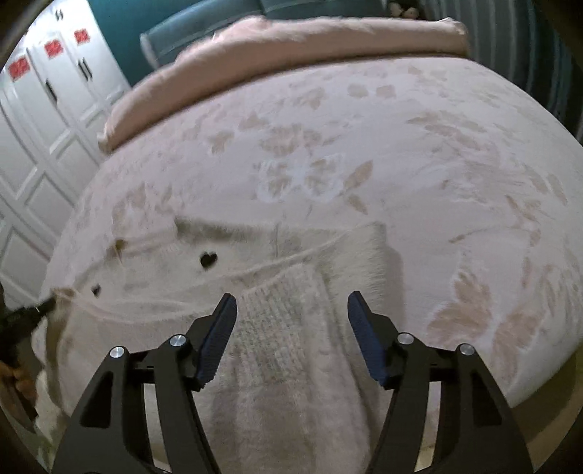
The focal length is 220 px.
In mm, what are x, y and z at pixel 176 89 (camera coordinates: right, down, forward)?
(-414, -528, 596)

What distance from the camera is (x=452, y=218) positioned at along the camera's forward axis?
0.569 ft

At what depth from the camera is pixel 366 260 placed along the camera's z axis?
0.510ft

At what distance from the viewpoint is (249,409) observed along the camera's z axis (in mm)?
118

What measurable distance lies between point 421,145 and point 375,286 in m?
0.215

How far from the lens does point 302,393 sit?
11.5cm

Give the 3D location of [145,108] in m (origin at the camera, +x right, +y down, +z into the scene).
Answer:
(-0.560, -0.491, 0.619)

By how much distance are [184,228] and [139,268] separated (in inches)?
3.43

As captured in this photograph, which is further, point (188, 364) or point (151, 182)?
point (151, 182)

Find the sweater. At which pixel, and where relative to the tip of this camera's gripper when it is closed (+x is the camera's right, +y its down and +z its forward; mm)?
(277, 321), offset (-11, 22, 19)

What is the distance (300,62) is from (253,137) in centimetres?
48.3

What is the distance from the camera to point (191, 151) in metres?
0.393

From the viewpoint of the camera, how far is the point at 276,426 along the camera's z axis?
0.106 metres

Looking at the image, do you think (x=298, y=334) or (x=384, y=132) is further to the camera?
(x=384, y=132)

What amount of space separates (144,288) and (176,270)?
0.179 ft

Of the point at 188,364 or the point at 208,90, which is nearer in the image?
the point at 188,364

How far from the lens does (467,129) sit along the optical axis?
0.793 ft

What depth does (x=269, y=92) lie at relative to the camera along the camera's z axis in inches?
19.03
